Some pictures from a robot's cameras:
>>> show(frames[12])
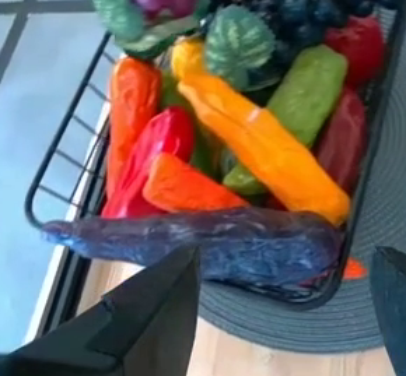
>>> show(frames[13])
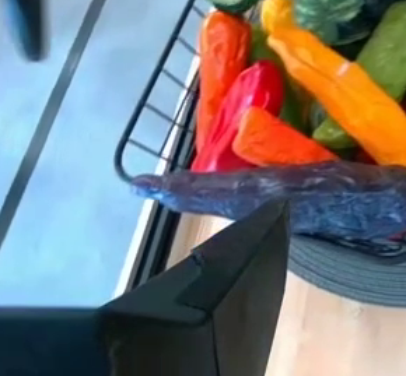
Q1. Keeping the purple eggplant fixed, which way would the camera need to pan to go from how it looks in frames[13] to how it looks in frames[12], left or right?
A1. Right.

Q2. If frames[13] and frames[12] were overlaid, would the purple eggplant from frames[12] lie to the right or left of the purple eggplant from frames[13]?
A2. Left.

